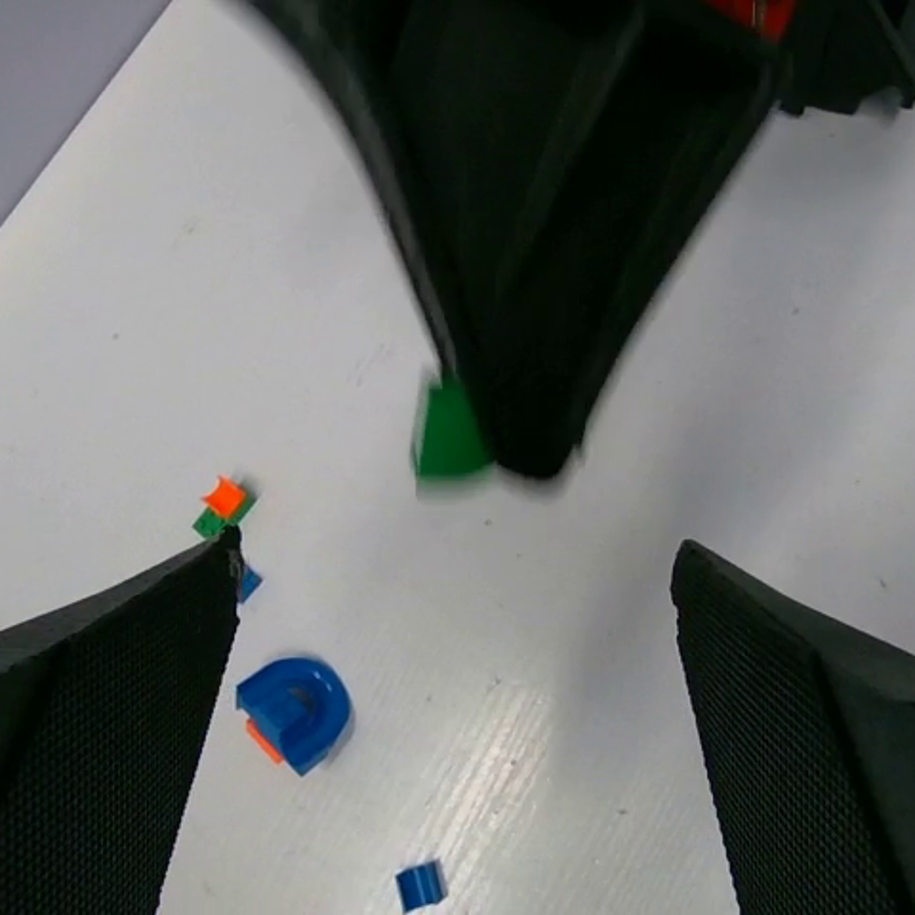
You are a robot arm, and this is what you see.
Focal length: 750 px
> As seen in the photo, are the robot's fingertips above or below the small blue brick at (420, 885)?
above
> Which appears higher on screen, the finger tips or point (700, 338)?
point (700, 338)
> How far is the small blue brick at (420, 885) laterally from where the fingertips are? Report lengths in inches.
0.8 left
